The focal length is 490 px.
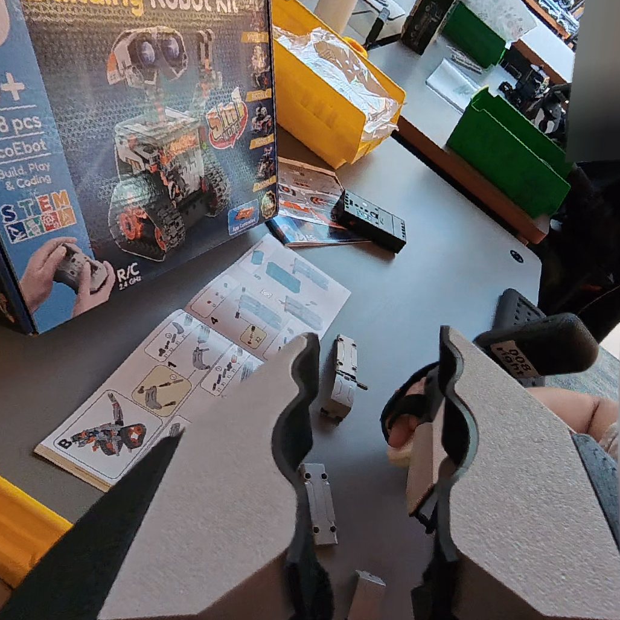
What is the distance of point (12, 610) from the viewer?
2.60 inches

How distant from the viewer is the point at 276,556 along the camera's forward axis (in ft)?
0.222

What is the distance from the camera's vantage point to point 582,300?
4.700 ft

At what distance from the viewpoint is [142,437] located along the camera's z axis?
0.387 metres

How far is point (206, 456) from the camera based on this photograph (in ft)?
0.294

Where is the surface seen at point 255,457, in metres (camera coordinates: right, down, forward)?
(-0.009, 0.028, 0.088)

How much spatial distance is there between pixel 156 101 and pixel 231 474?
0.402 metres

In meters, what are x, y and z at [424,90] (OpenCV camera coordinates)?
(0.303, -0.526, 1.278)

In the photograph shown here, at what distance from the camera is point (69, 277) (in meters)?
0.396

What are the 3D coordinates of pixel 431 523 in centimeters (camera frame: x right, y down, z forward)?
(8.2, 14.3, 29.3)

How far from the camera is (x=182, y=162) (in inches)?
18.32

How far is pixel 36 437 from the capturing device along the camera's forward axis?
36.0 centimetres

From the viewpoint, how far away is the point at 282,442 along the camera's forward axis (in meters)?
0.094
